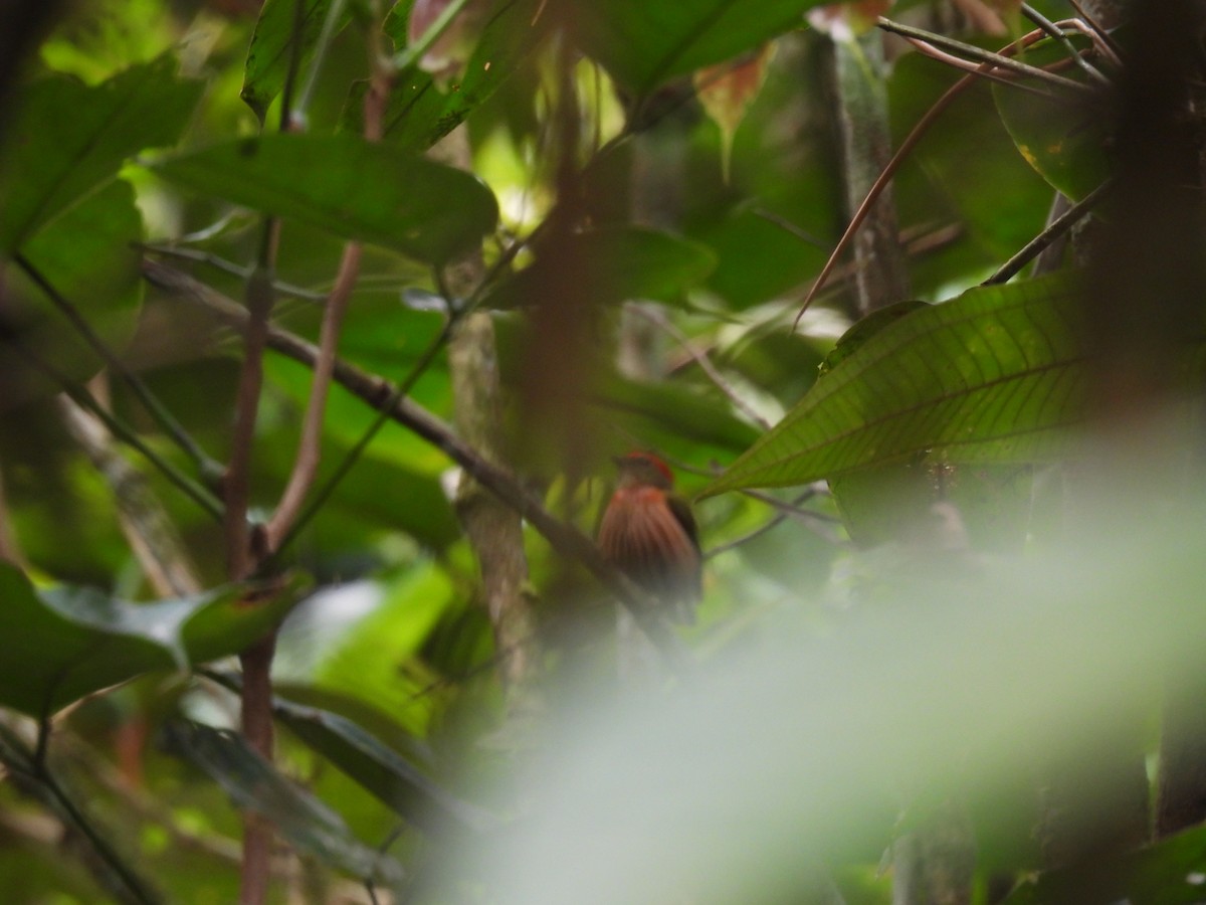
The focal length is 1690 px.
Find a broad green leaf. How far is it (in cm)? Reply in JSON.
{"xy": [939, 391], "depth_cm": 69.2}
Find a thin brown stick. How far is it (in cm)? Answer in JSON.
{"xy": [446, 444], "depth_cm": 92.7}
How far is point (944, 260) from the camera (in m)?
1.32
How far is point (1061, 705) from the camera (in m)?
0.45
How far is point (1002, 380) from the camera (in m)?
0.69
